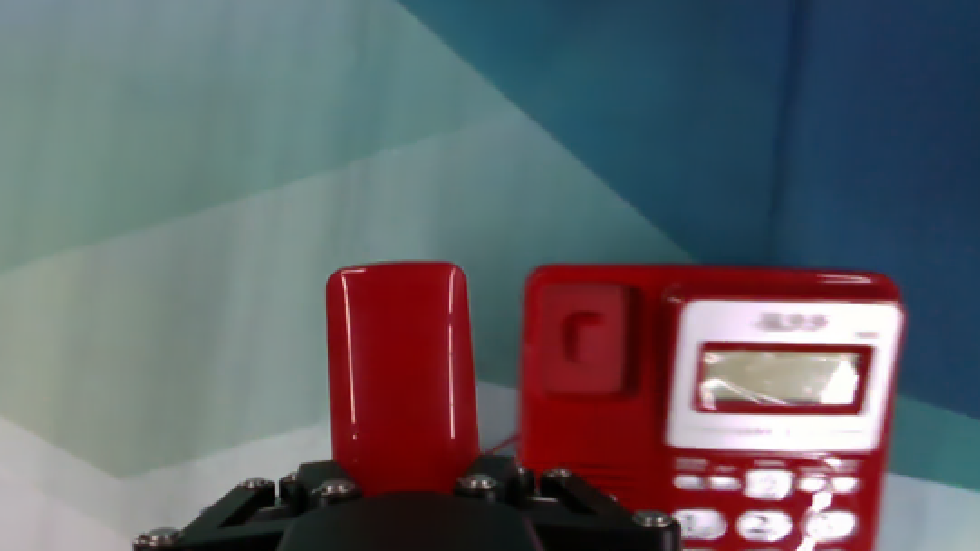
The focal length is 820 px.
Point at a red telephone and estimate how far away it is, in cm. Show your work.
Pixel: (709, 379)
Endpoints: (521, 415), (888, 429)
Span in pixels = √((888 − 521)² + (429 − 415)²) = 367 px
True span ≈ 16.1 cm
Distance from the camera = focal length × true span ÷ span in pixels = 820 × 16.1 ÷ 367 = 36.0 cm
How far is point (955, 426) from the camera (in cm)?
41.5
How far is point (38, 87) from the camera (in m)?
0.41
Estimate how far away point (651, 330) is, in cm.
36.0
